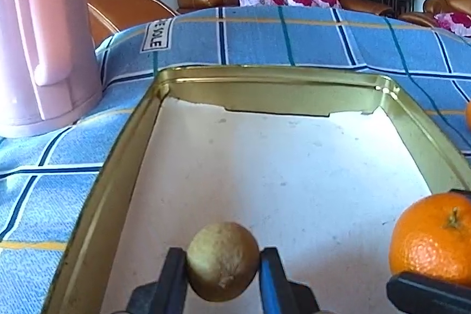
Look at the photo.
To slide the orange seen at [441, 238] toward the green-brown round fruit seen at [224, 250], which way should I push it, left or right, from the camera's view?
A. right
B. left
B
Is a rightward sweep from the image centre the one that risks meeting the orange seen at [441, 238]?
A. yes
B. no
A
